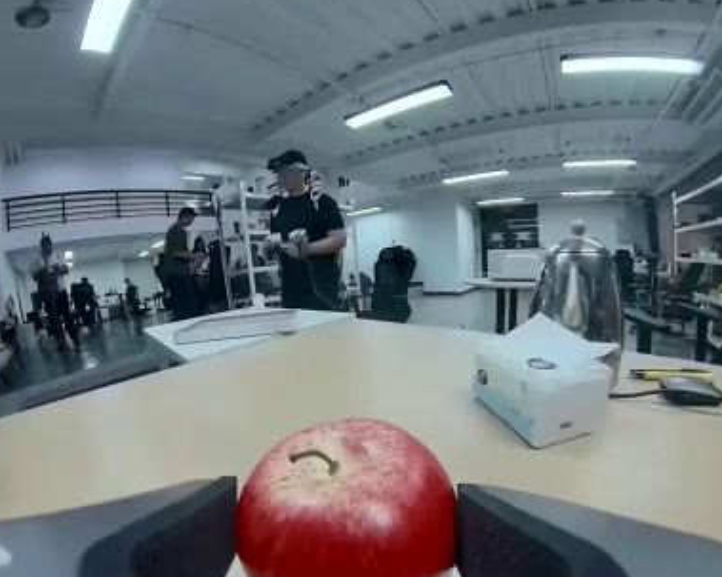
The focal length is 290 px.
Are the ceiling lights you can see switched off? No, they're lit.
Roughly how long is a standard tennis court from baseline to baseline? A standard tennis court is about 23.8 metres (78 feet) long.
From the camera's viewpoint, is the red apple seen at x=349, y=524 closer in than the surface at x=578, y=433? Yes.
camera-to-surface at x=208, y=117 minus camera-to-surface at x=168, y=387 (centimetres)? 254.4
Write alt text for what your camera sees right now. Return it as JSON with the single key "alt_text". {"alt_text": "A gripper holds a red apple above a pale tabletop with a tissue box and a shiny metal container, while people stand in a large workshop behind."}
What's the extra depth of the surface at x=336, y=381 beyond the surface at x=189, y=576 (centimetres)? 39.8
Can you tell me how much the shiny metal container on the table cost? I can't tell its price from a photo.
